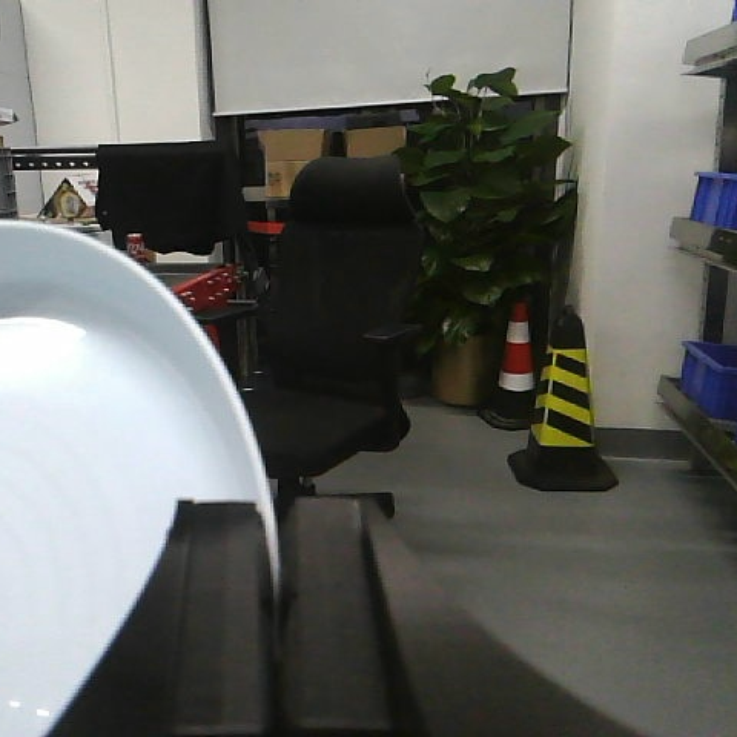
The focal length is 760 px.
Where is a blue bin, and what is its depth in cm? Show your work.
Position in the image: (725, 200)
Opposite edges: (722, 226), (731, 174)
Apparent size = √((731 - 722)² + (226 - 174)²) = 53 px
Actual size ≈ 13.4 cm
Depth = focal length · actual size / apparent size = 760 · 13.4 / 53 = 192.2 cm
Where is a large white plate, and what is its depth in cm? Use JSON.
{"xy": [5, 406], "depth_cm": 17.3}
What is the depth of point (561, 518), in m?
2.29
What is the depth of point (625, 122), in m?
2.42
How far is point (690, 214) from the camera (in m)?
2.40
